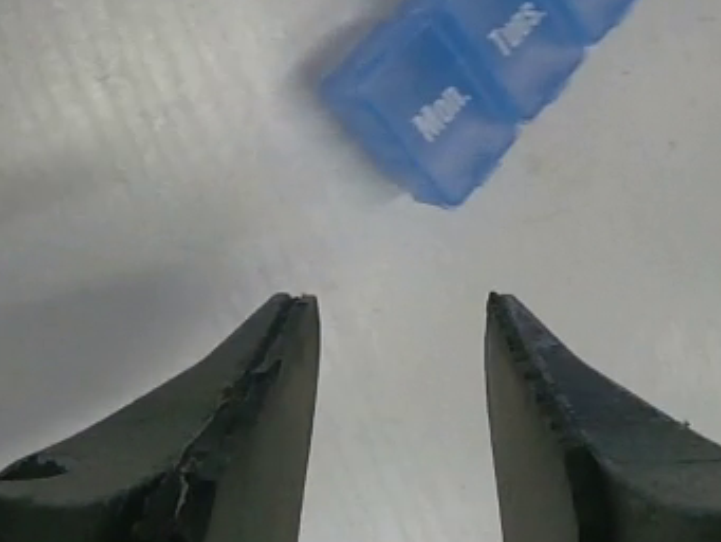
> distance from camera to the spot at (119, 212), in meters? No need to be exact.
0.17 m
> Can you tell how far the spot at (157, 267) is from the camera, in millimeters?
180 mm
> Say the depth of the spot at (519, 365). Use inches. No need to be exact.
4 in
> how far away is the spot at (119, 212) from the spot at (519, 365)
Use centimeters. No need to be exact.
10 cm
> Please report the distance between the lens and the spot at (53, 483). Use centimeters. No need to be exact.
7 cm
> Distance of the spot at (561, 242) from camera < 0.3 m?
Yes
